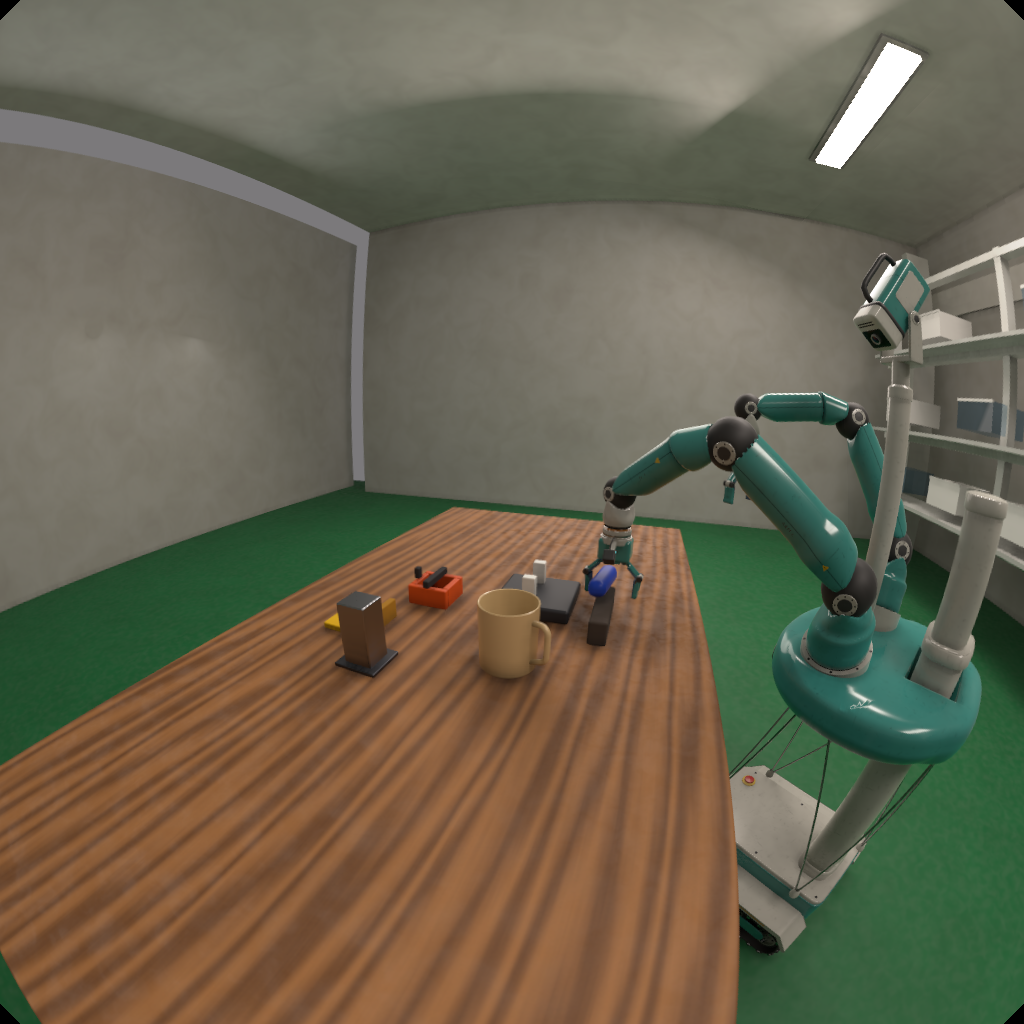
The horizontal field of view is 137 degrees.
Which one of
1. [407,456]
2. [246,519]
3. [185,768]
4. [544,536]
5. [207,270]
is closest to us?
[185,768]

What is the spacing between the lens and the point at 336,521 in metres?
4.597

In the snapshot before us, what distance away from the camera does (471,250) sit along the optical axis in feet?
16.078

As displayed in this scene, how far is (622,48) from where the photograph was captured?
1.623 metres

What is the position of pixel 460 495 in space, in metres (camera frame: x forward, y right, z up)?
(5.753, -0.696, 0.223)

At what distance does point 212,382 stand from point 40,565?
8.875 feet

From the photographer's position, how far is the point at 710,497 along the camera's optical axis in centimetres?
477.6

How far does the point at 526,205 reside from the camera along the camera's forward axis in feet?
14.905

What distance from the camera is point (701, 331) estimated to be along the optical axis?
435.4 centimetres

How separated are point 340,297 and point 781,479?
673.2 centimetres

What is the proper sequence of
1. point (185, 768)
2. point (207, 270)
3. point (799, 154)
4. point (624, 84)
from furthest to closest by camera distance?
point (207, 270) > point (799, 154) > point (624, 84) > point (185, 768)

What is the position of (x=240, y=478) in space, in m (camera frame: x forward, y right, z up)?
(4.428, -3.265, 0.403)

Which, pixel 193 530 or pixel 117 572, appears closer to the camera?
pixel 117 572

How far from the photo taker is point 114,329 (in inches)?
98.38

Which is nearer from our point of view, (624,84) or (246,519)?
(624,84)

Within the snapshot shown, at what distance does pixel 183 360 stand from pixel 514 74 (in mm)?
4112

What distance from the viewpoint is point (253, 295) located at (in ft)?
13.417

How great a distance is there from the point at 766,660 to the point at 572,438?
11.888ft

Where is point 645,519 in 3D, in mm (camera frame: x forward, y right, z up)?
(4967, 1601, -90)

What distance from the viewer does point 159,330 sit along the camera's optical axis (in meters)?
3.002

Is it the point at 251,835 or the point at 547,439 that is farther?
the point at 547,439

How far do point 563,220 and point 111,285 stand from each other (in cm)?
511.0

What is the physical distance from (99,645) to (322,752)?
2649mm
